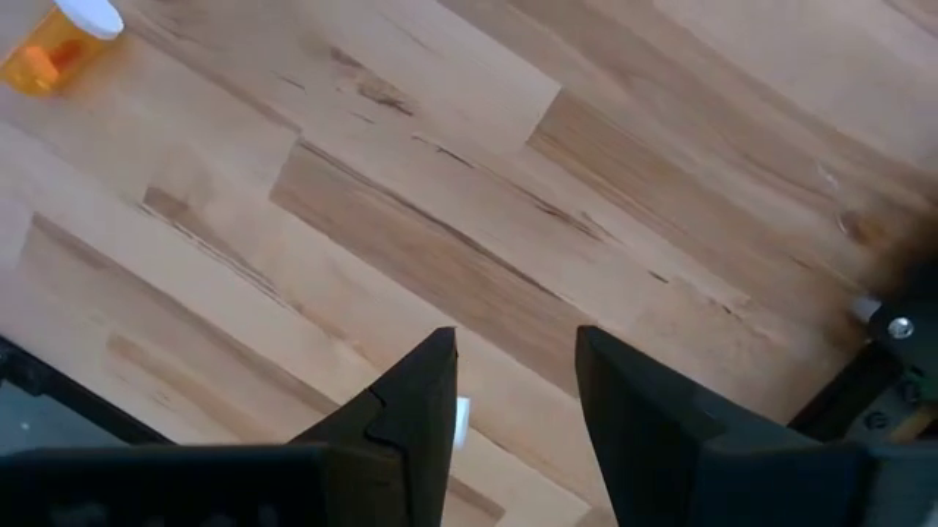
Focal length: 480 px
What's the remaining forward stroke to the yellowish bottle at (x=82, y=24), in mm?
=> Looks like 159 millimetres.
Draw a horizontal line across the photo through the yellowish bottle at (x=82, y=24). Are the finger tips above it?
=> No.
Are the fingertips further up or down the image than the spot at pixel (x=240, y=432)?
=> The fingertips are further up in the image.
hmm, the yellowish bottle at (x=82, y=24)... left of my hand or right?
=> That's left.
